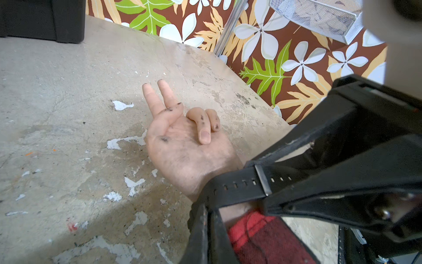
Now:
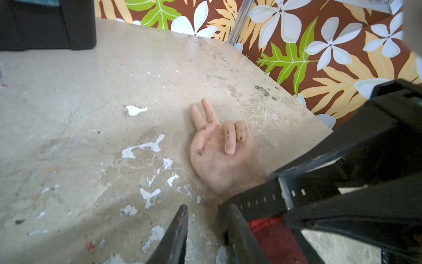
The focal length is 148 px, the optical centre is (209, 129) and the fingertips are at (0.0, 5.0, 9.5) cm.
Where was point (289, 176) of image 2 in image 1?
[265, 164]
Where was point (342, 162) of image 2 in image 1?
[310, 151]
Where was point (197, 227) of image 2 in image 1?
[179, 214]
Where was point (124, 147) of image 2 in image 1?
[109, 138]
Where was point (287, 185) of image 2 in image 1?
[263, 172]
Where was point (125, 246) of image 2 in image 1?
[108, 228]
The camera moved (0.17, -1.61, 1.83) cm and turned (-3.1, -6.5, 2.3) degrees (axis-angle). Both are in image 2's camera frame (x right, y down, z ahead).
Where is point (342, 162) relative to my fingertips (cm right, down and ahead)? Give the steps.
In image 1: (310, 151)
Lens distortion: small
Without the rotation = (310, 151) rotated by (3.1, 6.5, -2.3) degrees = (337, 140)
Disparity in y = 140 - 162 = -22 px
Pixels from centre = 140 - 129 = 11 px
Depth = (focal length * move down - pixels from centre * move ahead) / disparity = (148 * (-1.61) - 11 * 1.83) / (-22) = (-238.28 - 20.13) / (-22) = -258.41 / (-22) = 11.7 cm
Right of the camera ≈ 10.5 cm
Down from the camera ≈ 2.4 cm
Offset = (right, down, depth) - fingertips = (10.5, 2.4, 11.7) - (0.0, 5.0, 9.5) = (10.5, -2.6, 2.2) cm
Would closing now pinch that exact spot? no
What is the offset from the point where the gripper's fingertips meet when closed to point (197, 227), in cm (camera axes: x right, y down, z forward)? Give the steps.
In image 1: (179, 214)
Lens distortion: small
Without the rotation = (179, 214) rotated by (3.1, 6.5, -2.3) degrees = (200, 203)
Disparity in y = 203 - 227 = -24 px
Pixels from centre = 203 - 129 = 74 px
Depth = (focal length * move down - pixels from centre * move ahead) / disparity = (148 * (-1.61) - 74 * 1.83) / (-24) = (-238.28 - 135.42) / (-24) = -373.7 / (-24) = 15.6 cm
Right of the camera ≈ -1.2 cm
Down from the camera ≈ 9.7 cm
Offset = (right, down, depth) - fingertips = (-1.2, 9.7, 15.6) - (0.0, 5.0, 9.5) = (-1.2, 4.7, 6.1) cm
Would closing now pinch that exact spot? no
